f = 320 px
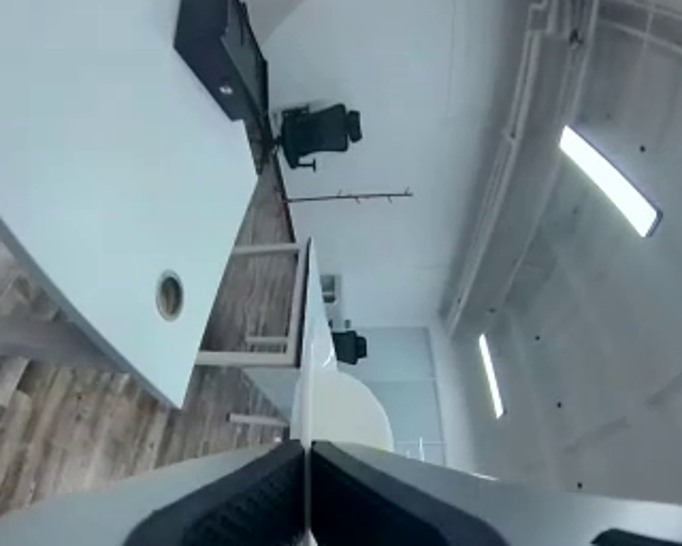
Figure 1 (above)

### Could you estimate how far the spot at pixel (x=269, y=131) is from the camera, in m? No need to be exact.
around 3.3 meters

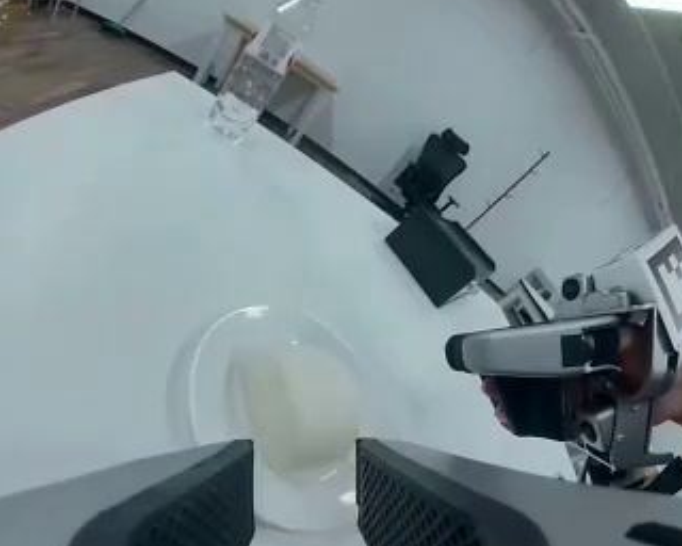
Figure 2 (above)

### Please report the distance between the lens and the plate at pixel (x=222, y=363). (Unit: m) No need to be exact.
around 0.2 meters

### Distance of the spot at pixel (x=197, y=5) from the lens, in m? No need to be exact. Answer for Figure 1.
around 0.4 meters

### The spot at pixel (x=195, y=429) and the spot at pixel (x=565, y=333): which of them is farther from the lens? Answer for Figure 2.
the spot at pixel (x=565, y=333)

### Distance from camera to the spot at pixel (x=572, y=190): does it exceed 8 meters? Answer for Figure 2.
no

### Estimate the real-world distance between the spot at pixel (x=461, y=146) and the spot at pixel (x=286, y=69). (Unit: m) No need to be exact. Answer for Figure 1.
around 2.2 meters

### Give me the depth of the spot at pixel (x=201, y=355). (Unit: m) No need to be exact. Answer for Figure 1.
around 1.4 meters

